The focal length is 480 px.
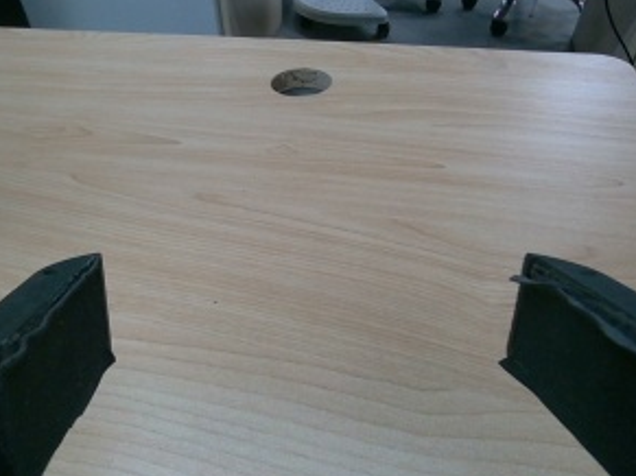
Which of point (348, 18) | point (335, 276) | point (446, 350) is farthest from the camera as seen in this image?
point (348, 18)

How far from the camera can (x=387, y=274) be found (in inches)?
9.40

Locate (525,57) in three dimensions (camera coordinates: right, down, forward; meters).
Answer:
(0.168, -0.148, 0.411)

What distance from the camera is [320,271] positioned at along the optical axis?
0.786 feet

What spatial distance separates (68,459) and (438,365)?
0.150 metres

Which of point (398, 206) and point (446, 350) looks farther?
point (398, 206)

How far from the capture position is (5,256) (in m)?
0.245

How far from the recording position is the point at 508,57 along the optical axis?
0.411 meters

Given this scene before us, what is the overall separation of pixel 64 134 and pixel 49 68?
13.4 cm

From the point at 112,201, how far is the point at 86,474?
164mm

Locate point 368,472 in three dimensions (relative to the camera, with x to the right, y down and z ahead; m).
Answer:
(0.017, 0.084, 0.170)

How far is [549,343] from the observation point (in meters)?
0.089

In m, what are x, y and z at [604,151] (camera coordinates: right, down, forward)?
(0.176, -0.053, 0.315)

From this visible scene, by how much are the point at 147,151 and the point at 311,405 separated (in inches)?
8.45

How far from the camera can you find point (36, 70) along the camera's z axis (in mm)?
418

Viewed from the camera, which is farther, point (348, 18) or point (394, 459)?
point (348, 18)

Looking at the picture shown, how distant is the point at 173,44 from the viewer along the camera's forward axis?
45.2 cm

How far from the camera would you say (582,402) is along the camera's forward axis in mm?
82

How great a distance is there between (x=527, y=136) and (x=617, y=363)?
283mm

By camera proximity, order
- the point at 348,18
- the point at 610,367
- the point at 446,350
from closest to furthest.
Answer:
the point at 610,367, the point at 446,350, the point at 348,18

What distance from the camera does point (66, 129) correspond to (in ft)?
1.116

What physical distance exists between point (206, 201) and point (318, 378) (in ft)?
0.436

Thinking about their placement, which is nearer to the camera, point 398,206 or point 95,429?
point 95,429
